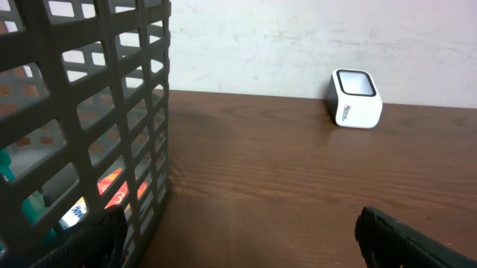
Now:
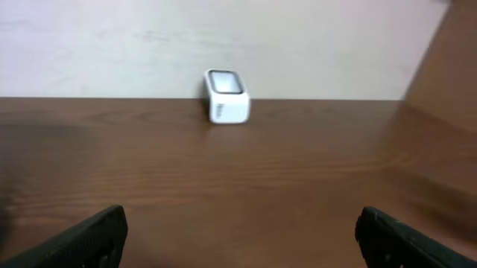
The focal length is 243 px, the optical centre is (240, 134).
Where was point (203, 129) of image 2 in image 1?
[327, 131]
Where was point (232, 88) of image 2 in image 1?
[361, 90]
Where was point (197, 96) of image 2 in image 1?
[321, 96]
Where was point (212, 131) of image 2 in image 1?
[336, 134]
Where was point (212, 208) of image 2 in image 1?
[338, 216]
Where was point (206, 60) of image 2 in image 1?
[334, 59]
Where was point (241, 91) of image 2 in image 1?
[373, 94]
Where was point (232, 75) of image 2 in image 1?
[363, 76]
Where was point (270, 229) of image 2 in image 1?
hidden
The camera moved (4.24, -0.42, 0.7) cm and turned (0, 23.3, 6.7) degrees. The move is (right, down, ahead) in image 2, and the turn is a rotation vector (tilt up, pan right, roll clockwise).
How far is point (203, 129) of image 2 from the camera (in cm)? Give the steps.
Match in image 1: (327, 131)
Lens distortion: small
Corrected for the turn = (327, 131) rotated by (0, -23.3, -6.7) degrees = (224, 127)
Disparity in x = 224 - 203 = 21 px
Pixels from centre = 224 - 240 = -16 px
Depth = (focal length * move right - pixels from centre * move ahead) / disparity = (243 * 4.24 - (-16) * 0.7) / 21 = (1030.32 - (-11.2)) / 21 = 1041.52 / 21 = 49.6 cm
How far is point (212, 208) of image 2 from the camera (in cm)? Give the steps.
Match in image 1: (338, 216)
Lens distortion: small
Corrected for the turn = (338, 216) rotated by (0, -23.3, -6.7) degrees = (243, 204)
Disparity in x = 243 - 212 = 31 px
Pixels from centre = 243 - 240 = 3 px
Depth = (focal length * move right - pixels from centre * move ahead) / disparity = (243 * 4.24 - 3 * 0.7) / 31 = (1030.32 - 2.1) / 31 = 1028.22 / 31 = 33.2 cm
